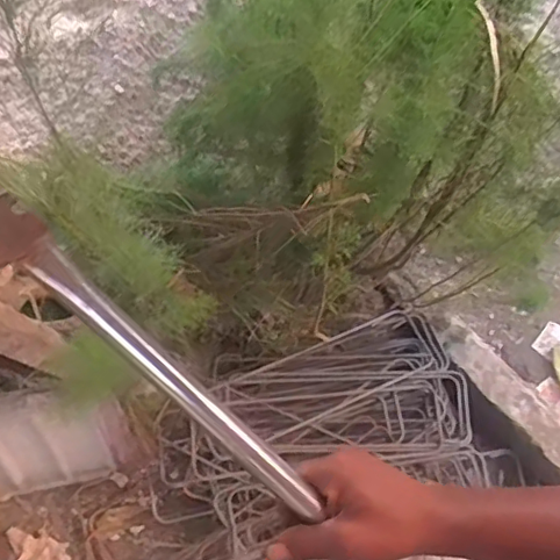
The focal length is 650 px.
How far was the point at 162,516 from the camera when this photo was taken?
130.1 centimetres

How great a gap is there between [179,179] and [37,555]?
2.650ft

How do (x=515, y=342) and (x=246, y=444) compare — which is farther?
(x=515, y=342)

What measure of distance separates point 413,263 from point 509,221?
410 millimetres

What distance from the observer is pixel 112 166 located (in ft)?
4.145

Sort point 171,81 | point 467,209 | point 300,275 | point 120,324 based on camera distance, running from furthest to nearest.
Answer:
point 467,209
point 300,275
point 171,81
point 120,324

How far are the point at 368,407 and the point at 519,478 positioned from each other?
0.331 meters

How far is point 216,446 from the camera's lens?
1.267 m

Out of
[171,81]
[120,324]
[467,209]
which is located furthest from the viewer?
[467,209]

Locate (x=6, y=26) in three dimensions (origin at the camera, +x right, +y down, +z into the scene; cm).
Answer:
(-55.5, -51.6, 138.3)

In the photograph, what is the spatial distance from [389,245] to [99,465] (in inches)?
29.79

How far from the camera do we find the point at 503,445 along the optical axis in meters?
1.298

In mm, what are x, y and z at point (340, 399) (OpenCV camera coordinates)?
(125, 243, 1323)

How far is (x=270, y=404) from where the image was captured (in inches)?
51.58

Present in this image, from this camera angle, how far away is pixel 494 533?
0.423 meters

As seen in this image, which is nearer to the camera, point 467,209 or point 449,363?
point 449,363

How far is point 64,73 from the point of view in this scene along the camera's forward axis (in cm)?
125.5

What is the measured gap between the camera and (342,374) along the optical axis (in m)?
1.352

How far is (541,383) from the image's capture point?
1411 millimetres

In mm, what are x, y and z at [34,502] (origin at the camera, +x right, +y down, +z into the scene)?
(-505, 459, 1366)

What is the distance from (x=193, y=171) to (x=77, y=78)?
0.910 ft

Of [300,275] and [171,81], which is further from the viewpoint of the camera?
[300,275]

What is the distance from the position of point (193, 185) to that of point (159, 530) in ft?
2.361
